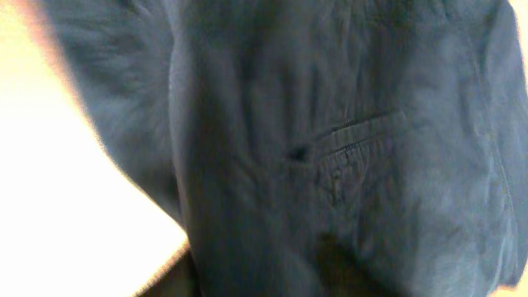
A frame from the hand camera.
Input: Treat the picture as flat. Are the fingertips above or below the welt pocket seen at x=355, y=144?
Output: Below
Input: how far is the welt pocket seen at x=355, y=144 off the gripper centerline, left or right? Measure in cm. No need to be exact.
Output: 5 centimetres to the right
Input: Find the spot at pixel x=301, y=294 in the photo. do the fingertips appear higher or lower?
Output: Higher
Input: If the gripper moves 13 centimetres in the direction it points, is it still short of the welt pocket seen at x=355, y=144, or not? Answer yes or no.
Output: No
